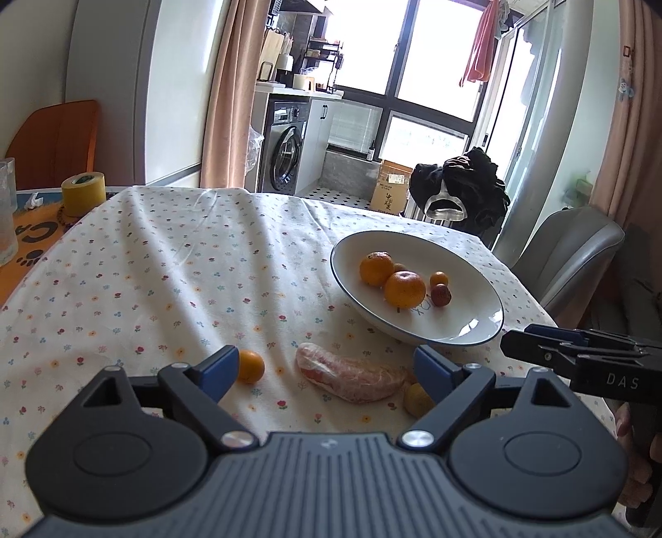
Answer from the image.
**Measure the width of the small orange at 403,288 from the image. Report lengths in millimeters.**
Probably around 46 millimeters.

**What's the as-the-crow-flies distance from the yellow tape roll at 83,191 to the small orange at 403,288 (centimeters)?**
~48.1 centimeters

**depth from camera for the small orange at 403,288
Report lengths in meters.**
The small orange at 403,288 sits about 0.316 meters away.

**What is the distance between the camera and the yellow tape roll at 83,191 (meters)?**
About 0.352 meters from the camera.

